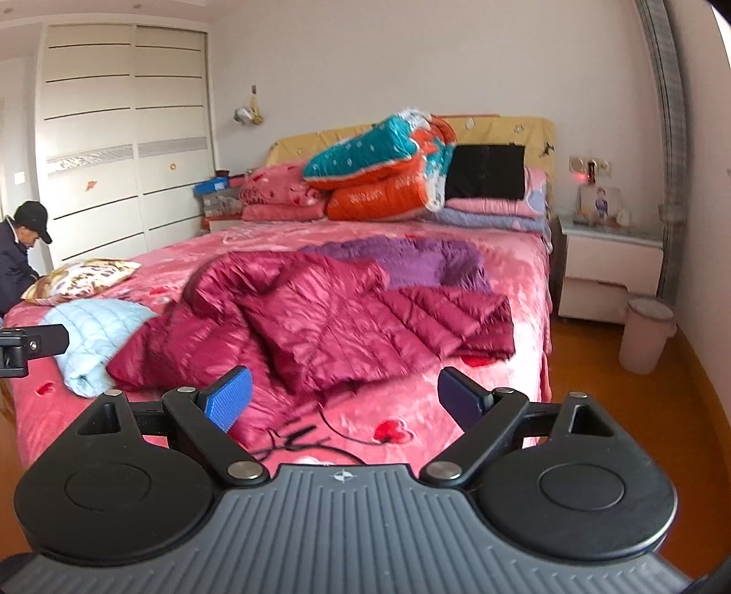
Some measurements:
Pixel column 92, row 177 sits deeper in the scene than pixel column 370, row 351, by 1.4 m.
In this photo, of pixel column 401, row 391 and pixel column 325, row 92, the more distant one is pixel column 325, row 92.
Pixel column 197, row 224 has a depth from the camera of 2.7 m.
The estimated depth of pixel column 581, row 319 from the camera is 1.6 m.
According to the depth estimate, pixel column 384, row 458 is 0.3 m from the camera.
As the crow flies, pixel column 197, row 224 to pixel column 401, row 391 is 2.8 m.
